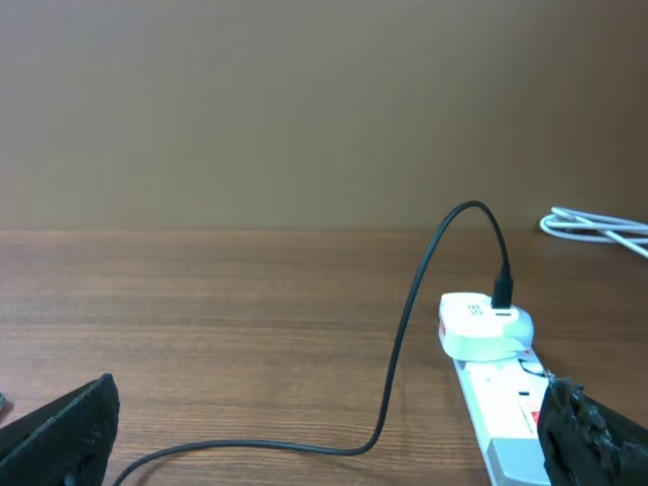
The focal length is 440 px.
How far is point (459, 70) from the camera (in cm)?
54.5
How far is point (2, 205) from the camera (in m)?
0.624
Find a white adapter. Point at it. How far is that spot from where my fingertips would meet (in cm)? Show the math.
Where the fingertips would meet: at (328, 402), depth: about 9.5 cm
White adapter: at (485, 332), depth: about 33.0 cm
Forward = object depth - fingertip depth = 33.0 - 9.5 = 23.5 cm
Right of the fingertips: about 11.8 cm
Down from the fingertips: about 3.4 cm
Straight-line distance = sqrt(forward^2 + right^2 + down^2) = sqrt(23.5^2 + 11.8^2 + 3.4^2) = 26.5 cm
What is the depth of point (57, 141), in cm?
58.4
